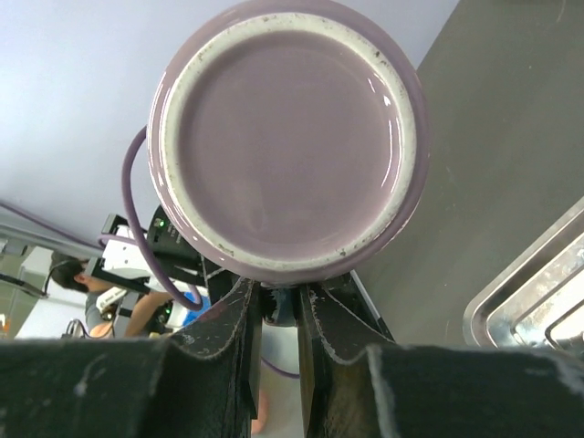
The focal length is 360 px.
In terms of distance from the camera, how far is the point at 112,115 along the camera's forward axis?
0.627 meters

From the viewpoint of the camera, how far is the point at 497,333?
1.175 feet

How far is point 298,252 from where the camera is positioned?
0.338ft

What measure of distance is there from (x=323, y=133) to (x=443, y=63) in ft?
1.969

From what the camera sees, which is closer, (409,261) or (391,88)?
(391,88)

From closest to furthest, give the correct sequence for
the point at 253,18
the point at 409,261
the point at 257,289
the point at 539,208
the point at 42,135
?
the point at 253,18 → the point at 257,289 → the point at 539,208 → the point at 409,261 → the point at 42,135

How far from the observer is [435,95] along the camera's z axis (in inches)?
22.81

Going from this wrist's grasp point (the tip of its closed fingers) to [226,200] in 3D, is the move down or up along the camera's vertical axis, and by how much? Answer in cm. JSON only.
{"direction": "up", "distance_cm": 2.6}

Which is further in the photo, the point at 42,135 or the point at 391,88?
the point at 42,135

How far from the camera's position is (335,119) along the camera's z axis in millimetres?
97

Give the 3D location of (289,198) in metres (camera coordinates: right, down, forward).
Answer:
(-0.001, -0.007, 0.100)

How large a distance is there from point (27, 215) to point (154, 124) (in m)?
0.778

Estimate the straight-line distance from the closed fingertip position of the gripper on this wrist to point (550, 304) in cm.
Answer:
30.3

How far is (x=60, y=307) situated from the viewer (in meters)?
3.348

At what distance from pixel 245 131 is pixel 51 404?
0.254ft

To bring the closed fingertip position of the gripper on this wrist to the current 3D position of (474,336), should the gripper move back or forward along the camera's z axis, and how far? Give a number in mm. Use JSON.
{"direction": "forward", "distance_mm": 221}

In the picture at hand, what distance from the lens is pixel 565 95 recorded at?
14.99 inches

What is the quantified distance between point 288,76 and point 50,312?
394.4cm

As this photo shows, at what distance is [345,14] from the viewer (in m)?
0.094

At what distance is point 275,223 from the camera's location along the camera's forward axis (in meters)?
0.102

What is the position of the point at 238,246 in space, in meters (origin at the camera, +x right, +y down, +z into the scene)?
(-0.015, 0.007, 0.101)

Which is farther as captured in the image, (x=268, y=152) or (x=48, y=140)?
(x=48, y=140)

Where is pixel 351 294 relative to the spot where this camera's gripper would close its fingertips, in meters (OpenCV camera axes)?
(0.098, 0.094, 0.417)

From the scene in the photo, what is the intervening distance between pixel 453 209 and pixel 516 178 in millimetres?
84

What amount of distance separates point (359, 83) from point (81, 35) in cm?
63.6

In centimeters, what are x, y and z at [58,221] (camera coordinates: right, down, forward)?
(-47.3, -0.2, 71.8)

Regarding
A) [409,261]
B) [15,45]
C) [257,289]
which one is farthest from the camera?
[15,45]
